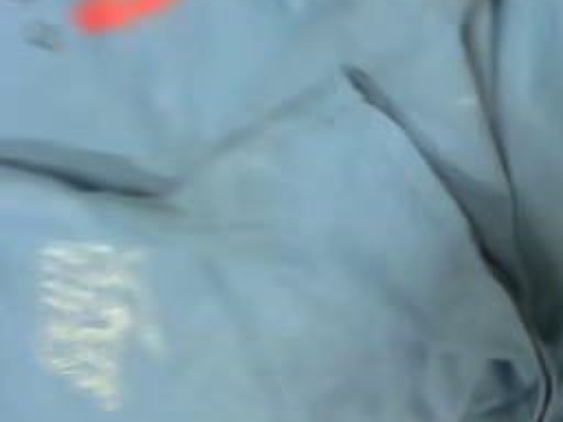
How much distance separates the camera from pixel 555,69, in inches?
8.2
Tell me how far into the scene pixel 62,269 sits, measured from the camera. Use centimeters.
29.1
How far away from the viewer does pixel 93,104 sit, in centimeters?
27.7
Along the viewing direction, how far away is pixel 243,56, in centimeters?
25.1
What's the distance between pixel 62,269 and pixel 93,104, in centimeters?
6.5
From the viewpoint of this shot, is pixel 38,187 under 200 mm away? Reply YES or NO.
NO.
